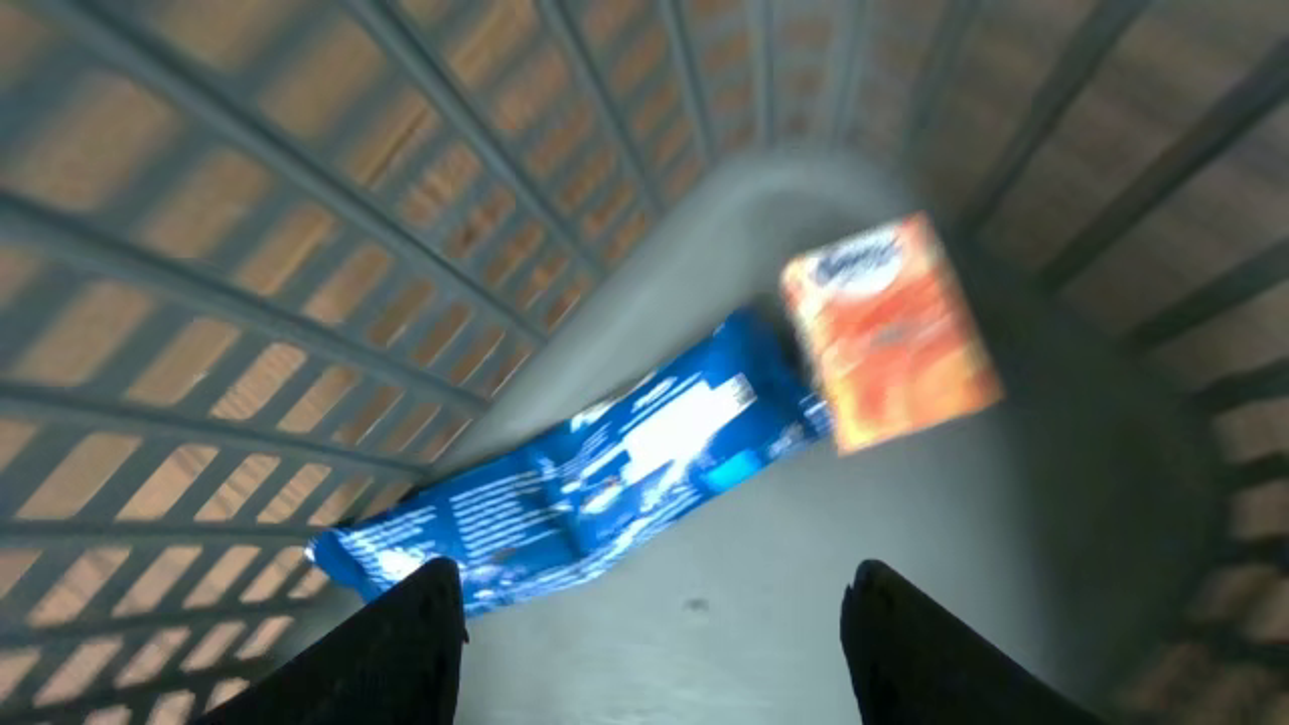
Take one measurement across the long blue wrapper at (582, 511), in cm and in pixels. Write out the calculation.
Physical size ≈ 5.7 cm
Opposite edges: (542, 435), (611, 565)
Apparent size = √((611 - 542)² + (565 - 435)²) = 147 px
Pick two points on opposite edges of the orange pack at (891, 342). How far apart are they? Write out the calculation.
Physical size ≈ 7.3 cm
Opposite edges: (852, 237), (923, 427)
Apparent size = √((923 - 852)² + (427 - 237)²) = 203 px
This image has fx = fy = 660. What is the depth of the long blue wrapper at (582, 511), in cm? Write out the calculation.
Depth = focal length · physical size / apparent size = 660 · 5.7 / 147 = 25.6 cm
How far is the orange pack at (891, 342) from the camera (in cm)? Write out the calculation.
Depth = focal length · physical size / apparent size = 660 · 7.3 / 203 = 23.7 cm
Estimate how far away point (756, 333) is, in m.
0.253
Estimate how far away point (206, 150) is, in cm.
12.6
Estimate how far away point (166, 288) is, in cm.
13.7
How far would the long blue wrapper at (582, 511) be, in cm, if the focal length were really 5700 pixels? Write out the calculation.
Depth = focal length · physical size / apparent size = 5700 · 5.7 / 147 = 221.0 cm
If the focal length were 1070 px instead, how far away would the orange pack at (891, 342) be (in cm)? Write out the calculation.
Depth = focal length · physical size / apparent size = 1070 · 7.3 / 203 = 38.5 cm
